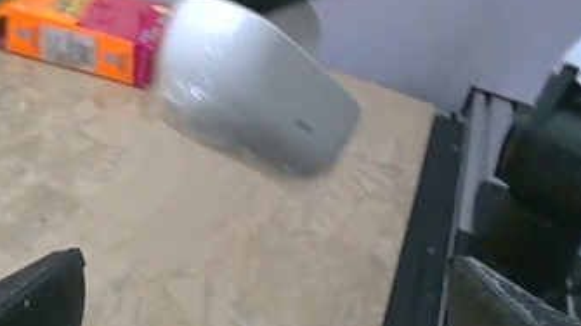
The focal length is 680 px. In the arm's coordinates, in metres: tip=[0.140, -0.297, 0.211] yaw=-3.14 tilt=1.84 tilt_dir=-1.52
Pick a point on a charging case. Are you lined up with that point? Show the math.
Charging case: pixel (243, 87)
Going straight down, the gripper lands: below the image
Offset right in the image ~ -0.010 m
Offset up in the image ~ 0.003 m
Image right, in the arm's axes = (cos(yaw), sin(yaw)) = (cos(-3.14), sin(-3.14)) = (-1.000, -0.002)
Image up, in the arm's axes = (-sin(yaw), cos(yaw)) = (0.002, -1.000)
Move = offset right * image right + offset up * image up = -0.010 * (-1.000, -0.002) + 0.003 * (0.002, -1.000) = (0.010, -0.003) m
Goal = tip + move = (0.140, -0.297) + (0.010, -0.003) = (0.150, -0.300) m
Distance to move = sqrt(0.010**2 + (-0.003)**2) = 0.010 m
Lined up (within 0.02 m)? 0.010 < 0.02, so yes
